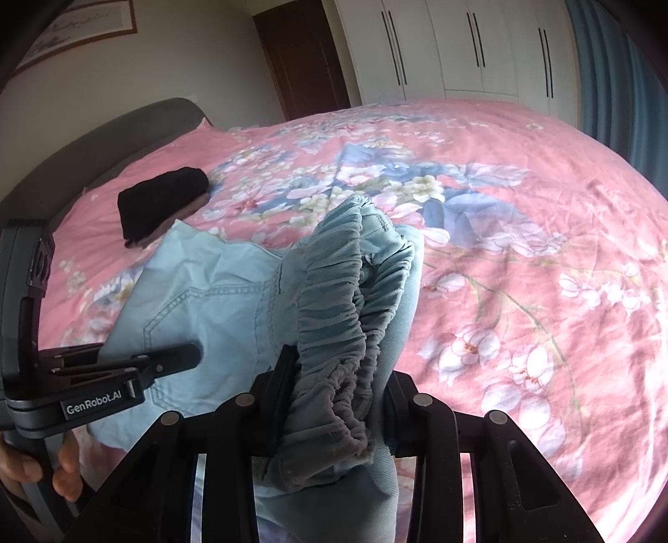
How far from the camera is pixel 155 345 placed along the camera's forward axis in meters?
0.15

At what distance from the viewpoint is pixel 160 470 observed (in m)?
0.04

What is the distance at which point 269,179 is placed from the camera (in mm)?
488

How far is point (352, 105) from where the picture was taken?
7.633 ft

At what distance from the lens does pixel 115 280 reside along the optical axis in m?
0.38

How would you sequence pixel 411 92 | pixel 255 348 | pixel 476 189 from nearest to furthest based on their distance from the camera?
1. pixel 255 348
2. pixel 476 189
3. pixel 411 92

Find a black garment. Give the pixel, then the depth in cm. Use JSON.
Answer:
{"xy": [163, 200], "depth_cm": 47.5}

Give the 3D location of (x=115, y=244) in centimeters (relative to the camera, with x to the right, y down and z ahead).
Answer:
(-59.9, -11.2, 51.0)

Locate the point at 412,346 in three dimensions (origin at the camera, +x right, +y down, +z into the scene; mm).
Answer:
(54, 41, 167)

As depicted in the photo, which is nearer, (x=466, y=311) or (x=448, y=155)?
(x=466, y=311)

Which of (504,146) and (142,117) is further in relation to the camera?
(142,117)

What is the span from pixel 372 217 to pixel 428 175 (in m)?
0.28

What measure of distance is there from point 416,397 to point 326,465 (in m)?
0.04

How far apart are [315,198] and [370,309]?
30.3 centimetres

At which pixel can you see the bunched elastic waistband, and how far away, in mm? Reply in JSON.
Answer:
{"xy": [334, 284], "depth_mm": 107}

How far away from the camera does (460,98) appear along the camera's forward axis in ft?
5.41

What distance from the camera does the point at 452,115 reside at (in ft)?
2.03

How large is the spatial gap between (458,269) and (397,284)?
5.08 inches

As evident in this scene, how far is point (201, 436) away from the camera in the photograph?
61 millimetres
